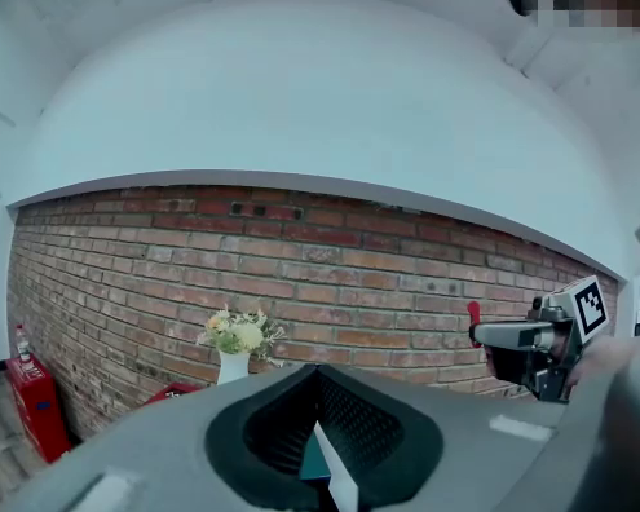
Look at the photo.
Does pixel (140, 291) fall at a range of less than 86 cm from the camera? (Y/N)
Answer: Y
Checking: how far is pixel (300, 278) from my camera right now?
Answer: 56.0 cm
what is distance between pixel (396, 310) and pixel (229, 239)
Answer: 55.6 cm
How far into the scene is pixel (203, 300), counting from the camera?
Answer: 53.1 cm
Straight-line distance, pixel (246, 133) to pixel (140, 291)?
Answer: 62.5 cm
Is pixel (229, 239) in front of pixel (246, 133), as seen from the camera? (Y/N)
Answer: N
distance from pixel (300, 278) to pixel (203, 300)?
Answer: 31.0 cm
